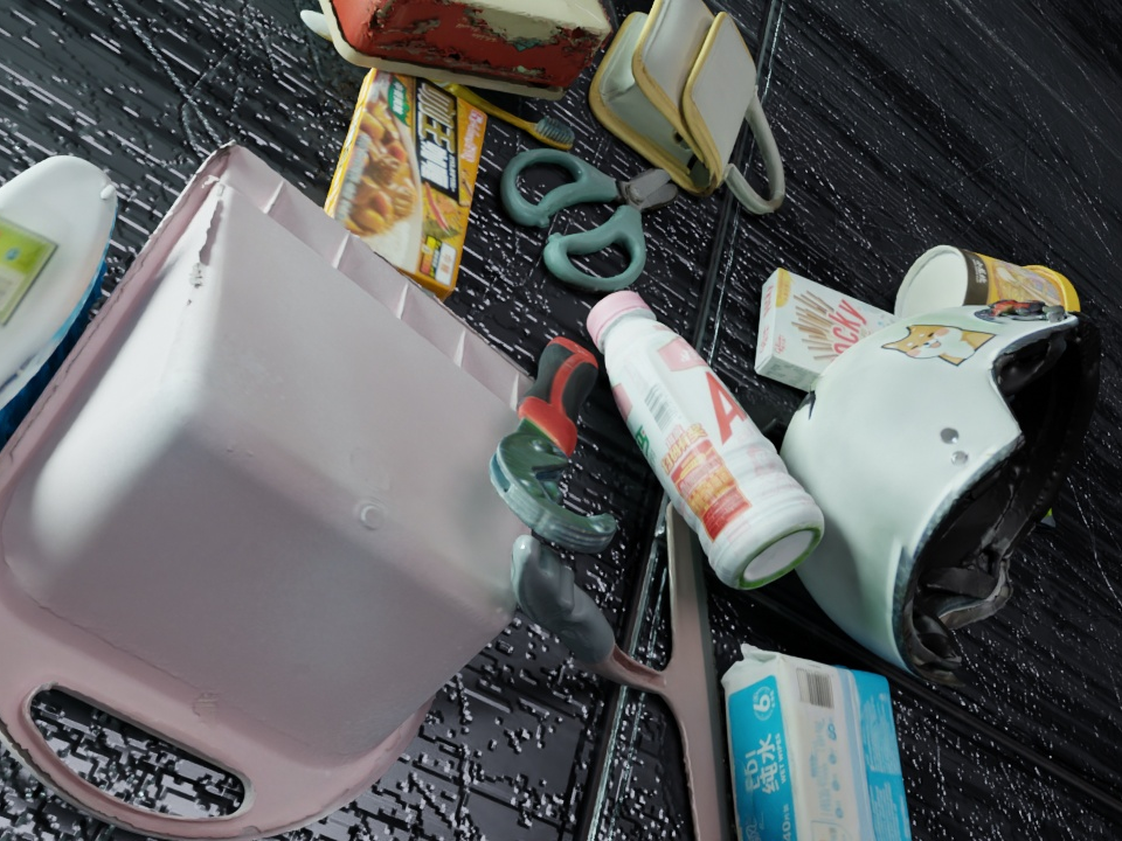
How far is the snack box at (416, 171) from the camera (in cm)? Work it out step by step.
Edge pixels: (435, 85), (385, 260)
Real size ~ 10.7 cm
Apparent size = sqrt((435 - 385)**2 + (260 - 85)**2) = 182 px
Focal length ~ 1070 px
Depth = focal length * real size / apparent size = 1070 * 10.7 / 182 = 62.9 cm
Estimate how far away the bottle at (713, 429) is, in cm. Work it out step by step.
Edge pixels: (596, 303), (789, 573)
Real size ~ 19.5 cm
Apparent size = sqrt((789 - 596)**2 + (573 - 303)**2) = 332 px
Depth = focal length * real size / apparent size = 1070 * 19.5 / 332 = 62.8 cm
